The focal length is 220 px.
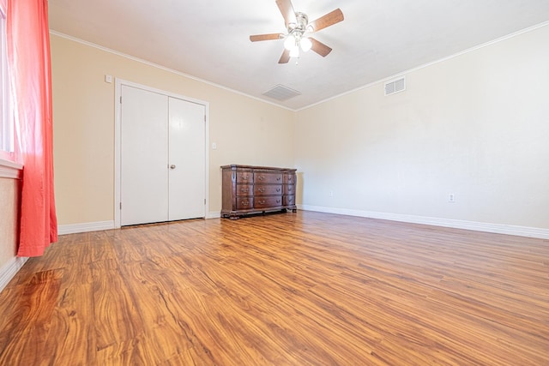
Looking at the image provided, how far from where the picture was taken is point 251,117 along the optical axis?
180 inches

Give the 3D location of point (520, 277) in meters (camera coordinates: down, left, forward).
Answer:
(0.64, -1.66, 1.47)

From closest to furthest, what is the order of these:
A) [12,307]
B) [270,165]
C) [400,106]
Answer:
[12,307] → [400,106] → [270,165]

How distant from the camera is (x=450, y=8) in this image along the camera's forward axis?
2258 millimetres

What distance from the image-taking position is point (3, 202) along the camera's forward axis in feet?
4.40

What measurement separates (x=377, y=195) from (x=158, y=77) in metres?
4.20

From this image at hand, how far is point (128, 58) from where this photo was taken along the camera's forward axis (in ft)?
10.3

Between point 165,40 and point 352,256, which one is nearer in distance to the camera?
point 352,256

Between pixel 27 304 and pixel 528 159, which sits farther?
pixel 528 159

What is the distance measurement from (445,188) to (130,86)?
4.84 metres

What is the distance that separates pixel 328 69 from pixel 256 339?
3707 mm

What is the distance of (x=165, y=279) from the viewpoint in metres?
1.42

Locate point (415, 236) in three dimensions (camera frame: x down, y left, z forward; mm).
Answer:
(642, -1704, 2619)

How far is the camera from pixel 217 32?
2.62 metres

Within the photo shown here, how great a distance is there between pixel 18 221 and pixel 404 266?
2875mm

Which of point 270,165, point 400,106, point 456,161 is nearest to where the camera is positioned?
point 456,161

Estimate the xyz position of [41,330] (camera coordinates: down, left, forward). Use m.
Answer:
(0.62, 0.98, 0.91)

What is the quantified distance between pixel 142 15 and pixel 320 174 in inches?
155

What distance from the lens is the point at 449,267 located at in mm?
1634

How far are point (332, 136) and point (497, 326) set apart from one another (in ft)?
13.4

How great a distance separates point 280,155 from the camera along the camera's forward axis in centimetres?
521

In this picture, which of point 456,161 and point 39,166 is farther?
point 456,161

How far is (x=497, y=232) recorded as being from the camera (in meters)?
2.78
